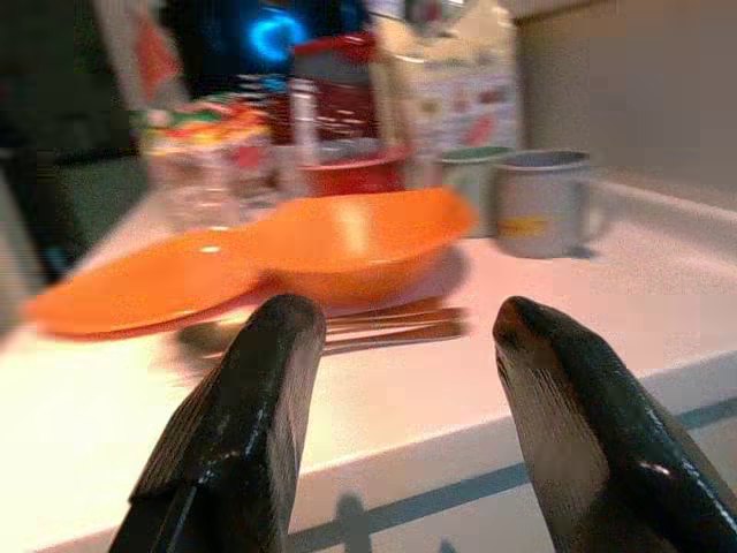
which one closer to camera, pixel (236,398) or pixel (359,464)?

Pixel (236,398)

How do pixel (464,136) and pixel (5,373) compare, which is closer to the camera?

Pixel (5,373)

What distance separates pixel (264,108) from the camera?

About 24.5 inches

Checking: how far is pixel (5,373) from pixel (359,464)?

About 11.1 inches

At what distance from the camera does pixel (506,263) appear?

About 16.1 inches

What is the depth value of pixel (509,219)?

About 16.4 inches

